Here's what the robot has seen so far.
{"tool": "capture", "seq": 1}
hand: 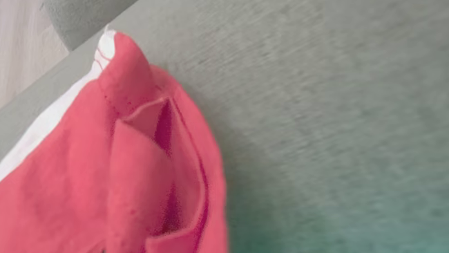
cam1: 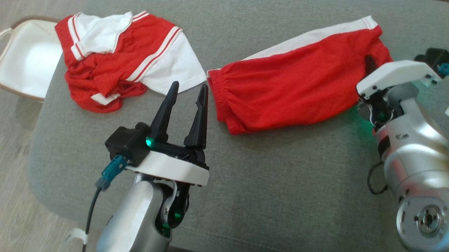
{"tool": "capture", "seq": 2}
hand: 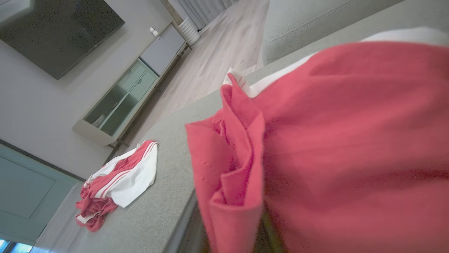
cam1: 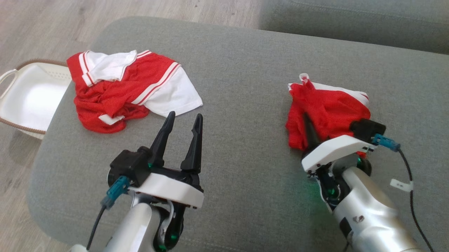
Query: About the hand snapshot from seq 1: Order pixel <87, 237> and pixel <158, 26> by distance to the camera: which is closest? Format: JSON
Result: {"value": "pixel <87, 237>"}
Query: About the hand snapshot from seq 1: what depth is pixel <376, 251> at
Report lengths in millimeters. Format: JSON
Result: {"value_mm": 81}
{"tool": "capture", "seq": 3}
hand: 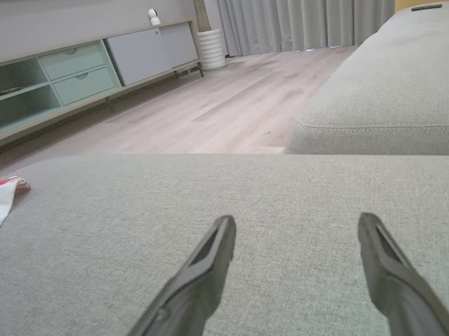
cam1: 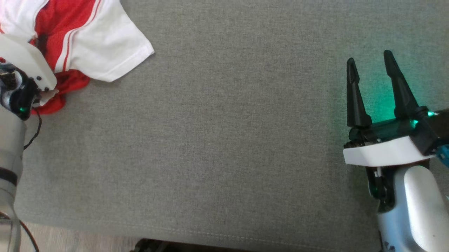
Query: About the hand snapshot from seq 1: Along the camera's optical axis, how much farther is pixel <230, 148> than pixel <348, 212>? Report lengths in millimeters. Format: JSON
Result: {"value_mm": 23}
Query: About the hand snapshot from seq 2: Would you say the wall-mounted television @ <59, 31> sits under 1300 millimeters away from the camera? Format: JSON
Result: {"value": false}
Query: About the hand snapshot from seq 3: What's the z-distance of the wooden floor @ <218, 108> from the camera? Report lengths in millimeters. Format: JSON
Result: {"value_mm": 2011}
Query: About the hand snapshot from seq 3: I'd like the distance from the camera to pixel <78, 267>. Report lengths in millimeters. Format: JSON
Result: {"value_mm": 218}
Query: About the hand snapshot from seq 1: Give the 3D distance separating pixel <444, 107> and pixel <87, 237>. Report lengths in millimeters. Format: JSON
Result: {"value_mm": 102}
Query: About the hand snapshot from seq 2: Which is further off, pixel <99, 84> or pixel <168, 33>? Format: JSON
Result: {"value": "pixel <168, 33>"}
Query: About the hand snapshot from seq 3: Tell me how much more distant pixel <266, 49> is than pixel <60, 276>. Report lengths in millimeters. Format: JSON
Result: {"value_mm": 3624}
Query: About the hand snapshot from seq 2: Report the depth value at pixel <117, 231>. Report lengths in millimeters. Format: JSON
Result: {"value_mm": 270}
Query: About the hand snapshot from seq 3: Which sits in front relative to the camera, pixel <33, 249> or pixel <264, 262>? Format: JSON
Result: {"value": "pixel <264, 262>"}
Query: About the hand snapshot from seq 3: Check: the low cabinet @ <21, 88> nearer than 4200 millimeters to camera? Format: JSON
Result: {"value": true}
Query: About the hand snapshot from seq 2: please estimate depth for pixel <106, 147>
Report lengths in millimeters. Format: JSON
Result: {"value_mm": 2002}
